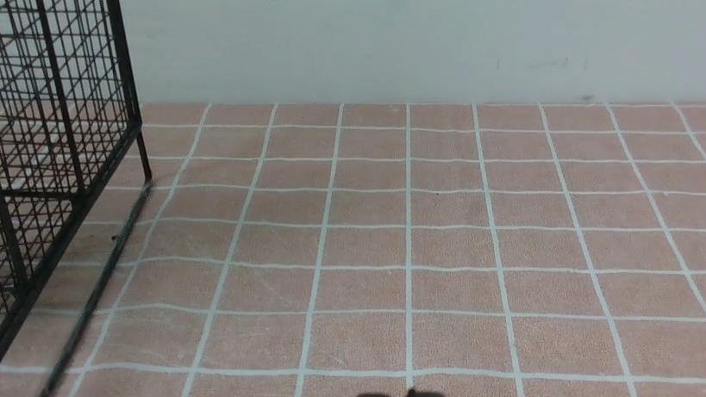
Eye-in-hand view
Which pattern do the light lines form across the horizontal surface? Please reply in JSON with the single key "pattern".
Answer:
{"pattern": "grid"}
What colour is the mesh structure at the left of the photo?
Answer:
Black
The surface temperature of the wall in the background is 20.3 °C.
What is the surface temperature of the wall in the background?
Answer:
20.3 °C
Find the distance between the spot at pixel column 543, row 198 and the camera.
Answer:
49 centimeters
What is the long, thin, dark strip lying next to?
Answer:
It is lying next to the black mesh structure on the left.
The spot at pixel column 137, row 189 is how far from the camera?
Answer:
51 centimeters
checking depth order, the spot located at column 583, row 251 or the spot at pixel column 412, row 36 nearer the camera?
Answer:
the spot located at column 583, row 251
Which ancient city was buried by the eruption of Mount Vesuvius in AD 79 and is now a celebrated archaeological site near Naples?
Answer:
Pompeii
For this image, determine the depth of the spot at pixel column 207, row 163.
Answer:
54 centimeters
